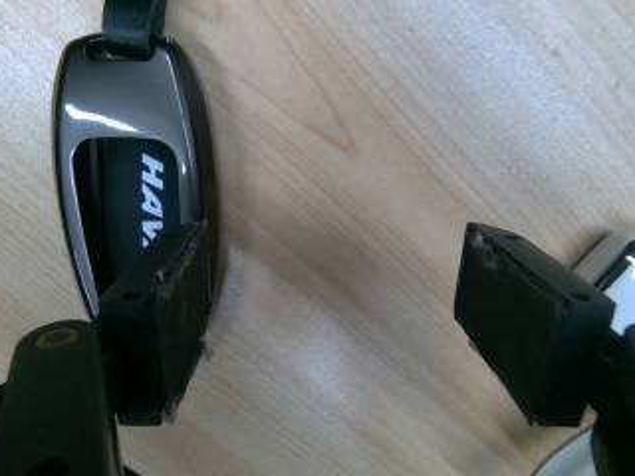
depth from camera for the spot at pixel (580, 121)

The camera is 124 mm from the spot at pixel (580, 121).

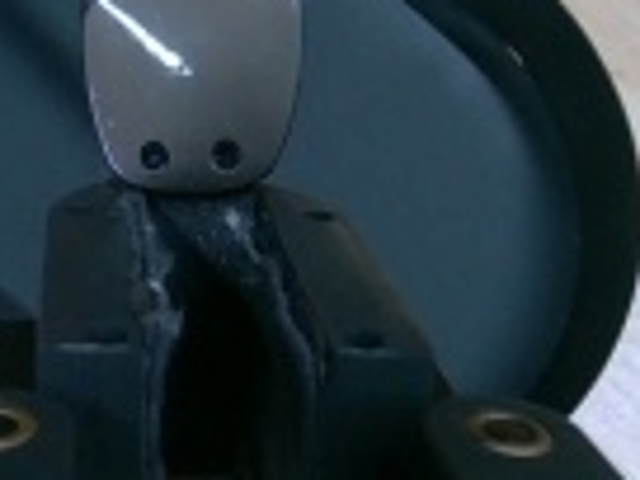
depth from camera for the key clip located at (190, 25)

The camera is 104 mm from the key clip located at (190, 25).

